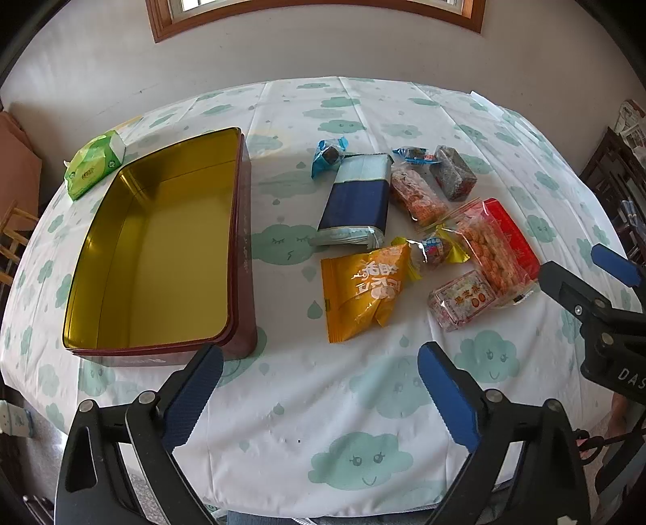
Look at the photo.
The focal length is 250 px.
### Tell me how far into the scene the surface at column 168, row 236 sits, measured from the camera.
about 22.6 cm

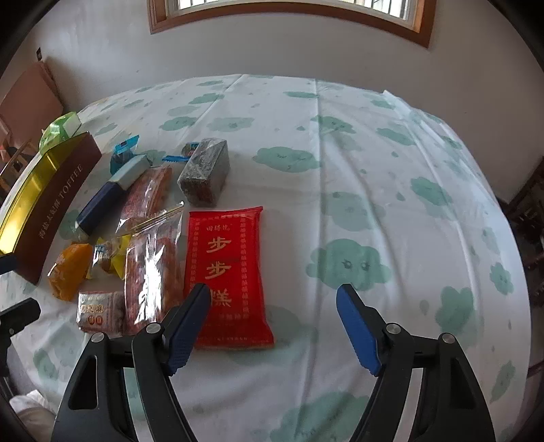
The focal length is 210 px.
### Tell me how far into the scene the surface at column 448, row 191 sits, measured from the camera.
about 20.6 cm

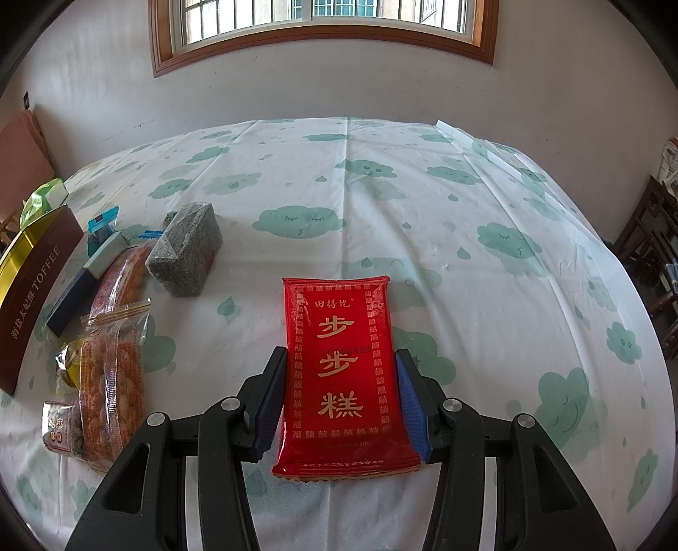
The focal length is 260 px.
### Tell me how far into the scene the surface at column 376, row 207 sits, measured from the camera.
about 21.5 cm

